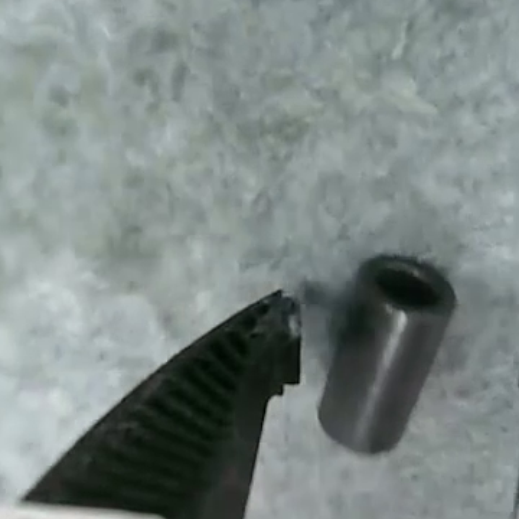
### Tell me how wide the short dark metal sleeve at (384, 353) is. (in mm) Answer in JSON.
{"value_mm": 18}

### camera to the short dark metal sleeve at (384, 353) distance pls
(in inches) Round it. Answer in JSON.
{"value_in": 4}

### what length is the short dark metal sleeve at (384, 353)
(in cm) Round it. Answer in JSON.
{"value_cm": 4}

